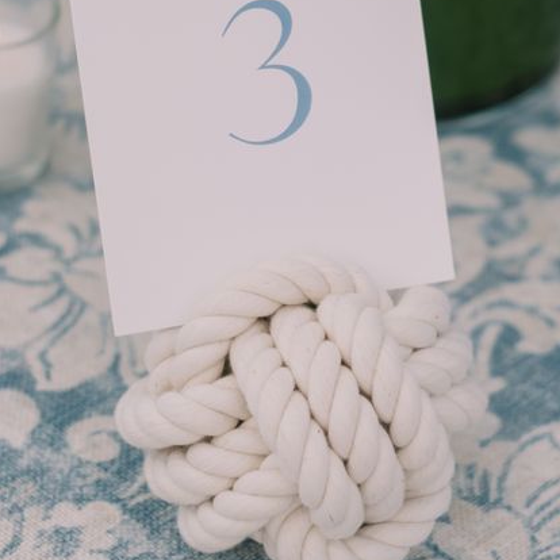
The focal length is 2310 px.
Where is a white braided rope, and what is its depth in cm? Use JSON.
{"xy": [305, 417], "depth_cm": 70.4}
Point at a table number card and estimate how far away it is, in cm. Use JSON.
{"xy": [248, 30], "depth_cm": 74.7}
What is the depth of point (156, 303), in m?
0.74
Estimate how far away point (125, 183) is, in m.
0.74
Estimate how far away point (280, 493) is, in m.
0.71
